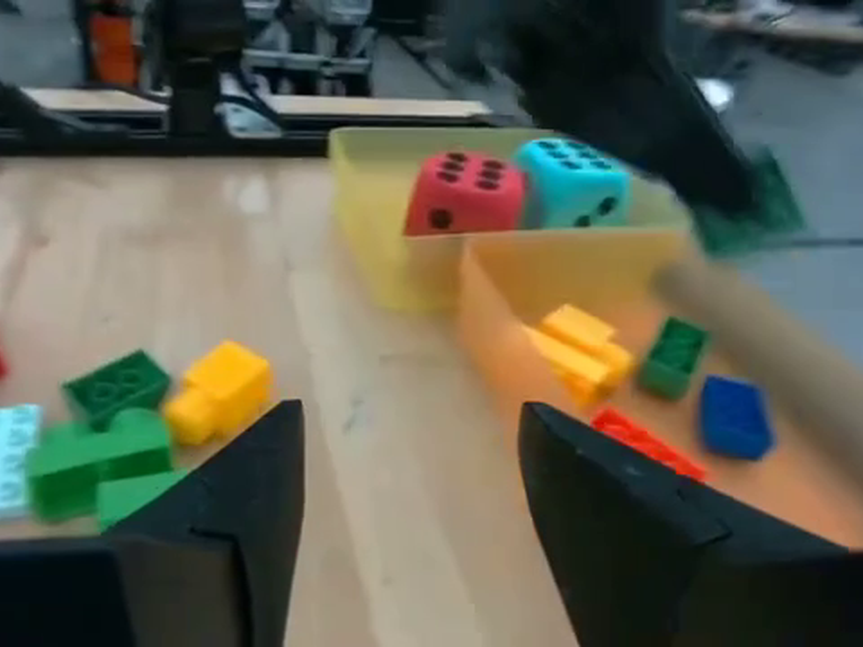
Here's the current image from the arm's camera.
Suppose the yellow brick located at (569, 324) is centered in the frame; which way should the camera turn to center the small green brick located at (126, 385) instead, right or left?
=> Left
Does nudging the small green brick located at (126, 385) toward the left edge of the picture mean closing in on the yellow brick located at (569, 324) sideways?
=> No
